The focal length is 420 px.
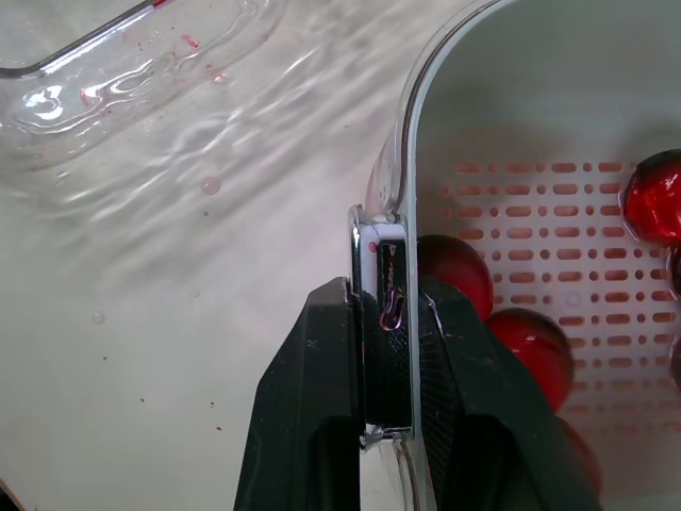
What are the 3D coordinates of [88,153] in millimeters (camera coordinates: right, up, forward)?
(-87, 35, 144)

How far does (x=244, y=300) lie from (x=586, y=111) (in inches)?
5.00

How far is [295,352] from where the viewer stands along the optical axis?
6.7 centimetres

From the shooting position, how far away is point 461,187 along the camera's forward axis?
0.462 feet

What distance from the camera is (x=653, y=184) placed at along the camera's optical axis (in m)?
0.130

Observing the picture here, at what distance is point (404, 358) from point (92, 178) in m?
0.129

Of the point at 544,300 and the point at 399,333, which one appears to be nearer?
the point at 399,333

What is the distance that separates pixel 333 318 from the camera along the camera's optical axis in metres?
0.074

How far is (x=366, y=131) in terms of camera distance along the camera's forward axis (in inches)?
6.12

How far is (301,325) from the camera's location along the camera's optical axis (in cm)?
7.3

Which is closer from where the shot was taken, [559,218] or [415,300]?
[415,300]

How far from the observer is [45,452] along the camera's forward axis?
0.449 ft

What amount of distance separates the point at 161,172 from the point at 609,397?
17.3cm

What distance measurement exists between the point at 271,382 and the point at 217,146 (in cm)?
11.0

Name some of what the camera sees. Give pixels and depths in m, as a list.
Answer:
- white perforated colander [532,203]: 0.141 m

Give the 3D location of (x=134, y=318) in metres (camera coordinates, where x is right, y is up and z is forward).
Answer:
(-0.071, -0.022, 0.144)

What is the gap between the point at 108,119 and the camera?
14.6 cm
